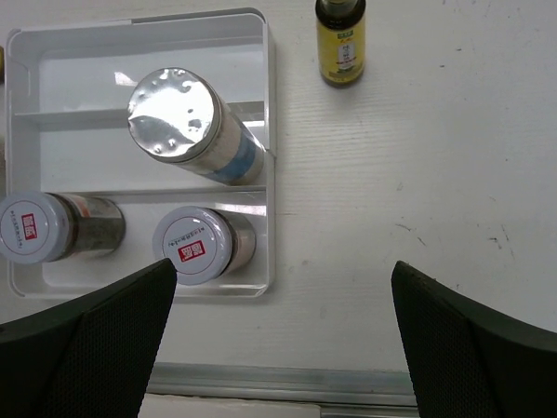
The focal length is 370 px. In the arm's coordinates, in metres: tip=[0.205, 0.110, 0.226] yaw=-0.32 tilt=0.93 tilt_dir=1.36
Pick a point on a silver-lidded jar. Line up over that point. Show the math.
Silver-lidded jar: pixel (180, 121)
Where the gripper would land: (323, 252)
Error right in the picture ≈ -0.075 m
Error up in the picture ≈ 0.085 m
Picture right, in the arm's axes = (cos(yaw), sin(yaw)) = (cos(-0.32), sin(-0.32)) = (0.949, -0.315)
Picture up, in the arm's axes = (-sin(yaw), cos(yaw)) = (0.315, 0.949)
Move = error right * picture right + error up * picture up = -0.075 * (0.949, -0.315) + 0.085 * (0.315, 0.949) = (-0.044, 0.104) m
New position = tip + move = (0.205, 0.110) + (-0.044, 0.104) = (0.161, 0.214) m
Distance to move = sqrt((-0.044)^2 + 0.104^2) = 0.113 m
Lined up already (within 0.02 m)? 0.113 >= 0.02, so no
